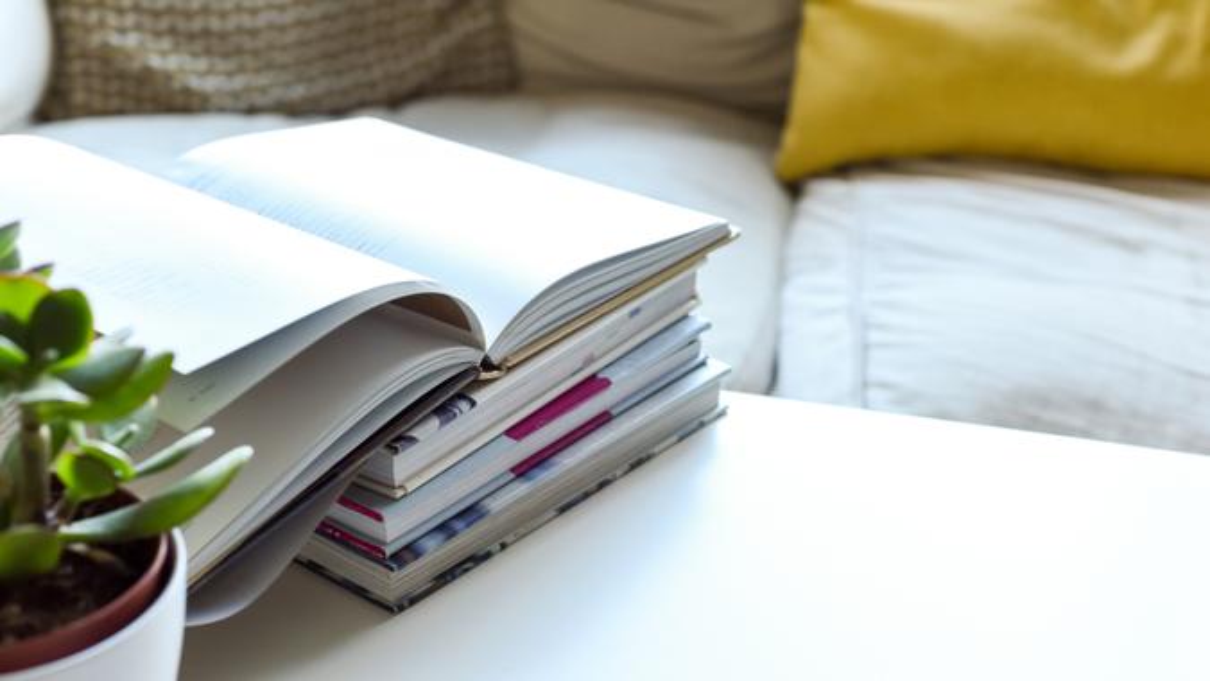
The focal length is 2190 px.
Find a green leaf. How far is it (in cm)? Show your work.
Location: (162, 506)
Opposite edges: (63, 540), (251, 454)
Size in the image = √((251 − 63)² + (540 − 454)²) = 207 px
Real size ≈ 6.9 cm
Depth = focal length × real size ÷ size in the image = 2190 × 6.9 ÷ 207 = 73.0 cm
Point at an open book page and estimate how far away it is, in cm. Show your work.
Location: (447, 210)
Opposite edges: (183, 162), (721, 237)
Size in the image = √((721 − 183)² + (237 − 162)²) = 543 px
Real size ≈ 24.4 cm
Depth = focal length × real size ÷ size in the image = 2190 × 24.4 ÷ 543 = 98.4 cm
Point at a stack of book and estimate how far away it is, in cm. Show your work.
Location: (518, 452)
Opposite edges: (325, 574), (705, 330)
Size in the image = √((705 − 325)² + (574 − 330)²) = 452 px
Real size ≈ 19.4 cm
Depth = focal length × real size ÷ size in the image = 2190 × 19.4 ÷ 452 = 94.0 cm
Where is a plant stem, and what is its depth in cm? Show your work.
Location: (33, 472)
Opposite edges: (31, 522), (33, 411)
Size in the image = √((33 − 31)² + (522 − 411)²) = 111 px
Real size ≈ 3.8 cm
Depth = focal length × real size ÷ size in the image = 2190 × 3.8 ÷ 111 = 75.0 cm
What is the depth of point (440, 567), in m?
0.93
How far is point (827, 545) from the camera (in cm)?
95.2
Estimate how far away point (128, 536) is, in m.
0.74
